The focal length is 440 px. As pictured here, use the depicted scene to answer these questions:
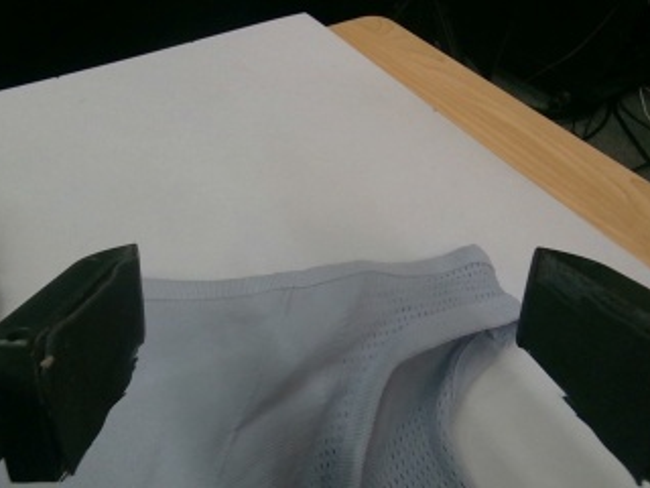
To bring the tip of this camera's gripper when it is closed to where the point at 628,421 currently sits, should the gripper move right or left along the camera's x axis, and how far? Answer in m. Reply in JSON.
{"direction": "right", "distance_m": 0.047}

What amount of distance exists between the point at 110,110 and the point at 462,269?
0.287 metres

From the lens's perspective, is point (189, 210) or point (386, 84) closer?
point (189, 210)

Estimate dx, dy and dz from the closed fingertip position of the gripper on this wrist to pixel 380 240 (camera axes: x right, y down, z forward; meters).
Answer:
(0.034, -0.008, 0.153)

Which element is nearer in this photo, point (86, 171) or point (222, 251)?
point (222, 251)

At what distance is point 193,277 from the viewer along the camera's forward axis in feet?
0.785

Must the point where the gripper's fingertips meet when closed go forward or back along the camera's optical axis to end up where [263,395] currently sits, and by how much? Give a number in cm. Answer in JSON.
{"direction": "forward", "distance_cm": 6.7}

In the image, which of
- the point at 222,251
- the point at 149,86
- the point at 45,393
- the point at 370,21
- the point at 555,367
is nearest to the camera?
the point at 45,393

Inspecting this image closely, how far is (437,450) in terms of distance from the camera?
7.06 inches

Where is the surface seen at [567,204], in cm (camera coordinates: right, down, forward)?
(16.8, -2.8, 32.3)

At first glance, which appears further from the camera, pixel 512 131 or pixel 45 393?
pixel 512 131

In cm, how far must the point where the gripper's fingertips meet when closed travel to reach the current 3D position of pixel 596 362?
6.0

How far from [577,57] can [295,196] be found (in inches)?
53.34

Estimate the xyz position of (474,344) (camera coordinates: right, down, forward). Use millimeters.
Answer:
(71, 48, 218)

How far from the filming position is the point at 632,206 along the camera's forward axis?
1.069 feet

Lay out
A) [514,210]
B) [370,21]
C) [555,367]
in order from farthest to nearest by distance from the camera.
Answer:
[370,21]
[514,210]
[555,367]

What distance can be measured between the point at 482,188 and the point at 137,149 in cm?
24.0

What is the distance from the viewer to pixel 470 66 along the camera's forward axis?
1.454 meters

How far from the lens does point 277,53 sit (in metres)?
0.401

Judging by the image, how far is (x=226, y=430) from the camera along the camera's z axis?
17.5 centimetres

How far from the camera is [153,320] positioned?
0.209 metres

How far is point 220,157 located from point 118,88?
0.429 feet

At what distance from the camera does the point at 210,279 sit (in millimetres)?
239

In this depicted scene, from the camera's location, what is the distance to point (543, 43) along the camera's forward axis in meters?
1.327

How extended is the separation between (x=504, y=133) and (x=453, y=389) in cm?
24.6

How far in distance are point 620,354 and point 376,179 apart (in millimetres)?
236

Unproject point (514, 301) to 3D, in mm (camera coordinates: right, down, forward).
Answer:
(88, 27, 214)
